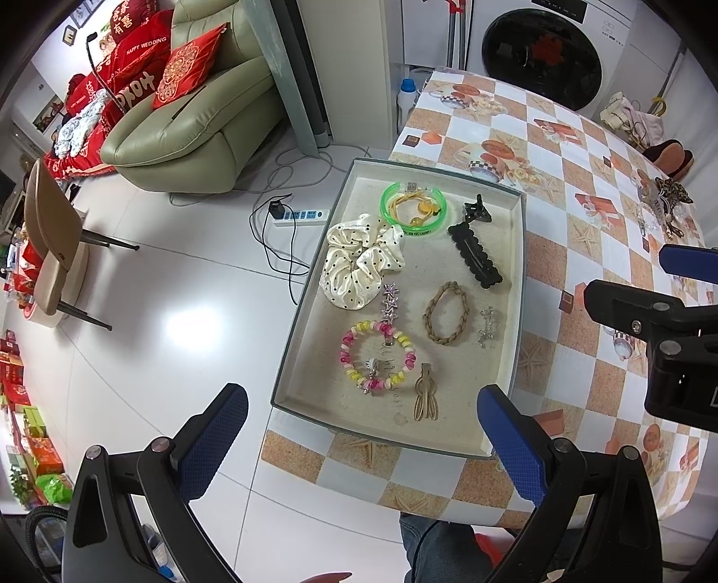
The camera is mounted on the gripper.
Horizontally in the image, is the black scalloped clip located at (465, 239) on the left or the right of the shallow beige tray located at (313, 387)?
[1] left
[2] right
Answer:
2
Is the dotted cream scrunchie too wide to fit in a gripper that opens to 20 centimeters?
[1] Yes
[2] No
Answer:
2
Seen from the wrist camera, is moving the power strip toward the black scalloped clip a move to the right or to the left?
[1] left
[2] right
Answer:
2
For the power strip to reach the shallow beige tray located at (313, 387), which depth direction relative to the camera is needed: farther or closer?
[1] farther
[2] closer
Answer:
2
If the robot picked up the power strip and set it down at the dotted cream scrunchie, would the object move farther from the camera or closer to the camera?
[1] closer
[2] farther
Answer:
1
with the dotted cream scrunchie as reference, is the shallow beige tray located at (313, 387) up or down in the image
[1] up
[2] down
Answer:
2
